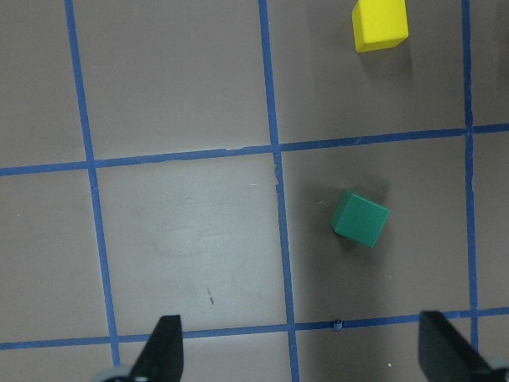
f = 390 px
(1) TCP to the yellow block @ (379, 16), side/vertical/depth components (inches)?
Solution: You'd move 4.2 inches to the right, 8.2 inches up and 11.5 inches forward.
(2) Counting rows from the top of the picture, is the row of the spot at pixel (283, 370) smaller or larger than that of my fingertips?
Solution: The row number is larger for the spot at pixel (283, 370).
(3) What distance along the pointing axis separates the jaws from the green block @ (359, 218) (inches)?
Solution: It's 11.3 inches.
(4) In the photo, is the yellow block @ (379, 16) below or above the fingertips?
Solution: The yellow block @ (379, 16) appears above the fingertips in the photo.
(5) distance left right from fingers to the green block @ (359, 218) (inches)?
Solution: Roughly 3.6 inches to the right for the green block @ (359, 218).
